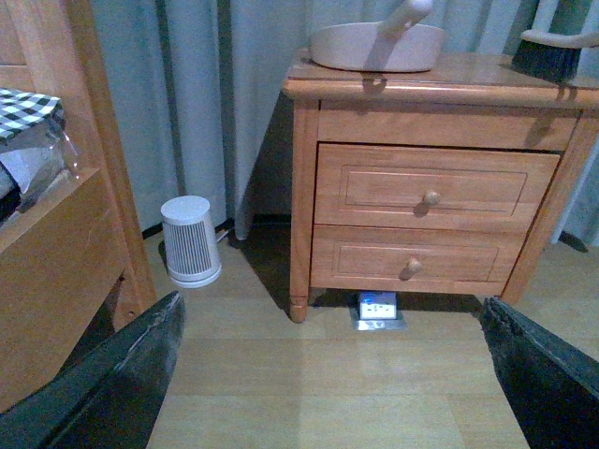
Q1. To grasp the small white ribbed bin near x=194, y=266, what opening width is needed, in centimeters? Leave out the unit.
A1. 11.4

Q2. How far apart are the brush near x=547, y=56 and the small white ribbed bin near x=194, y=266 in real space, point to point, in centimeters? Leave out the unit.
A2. 78.8

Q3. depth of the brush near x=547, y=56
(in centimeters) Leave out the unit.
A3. 58.9

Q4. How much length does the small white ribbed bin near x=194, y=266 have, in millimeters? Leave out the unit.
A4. 217

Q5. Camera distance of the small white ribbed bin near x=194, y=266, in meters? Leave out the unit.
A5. 0.871

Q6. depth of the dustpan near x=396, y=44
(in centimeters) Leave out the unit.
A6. 53.8

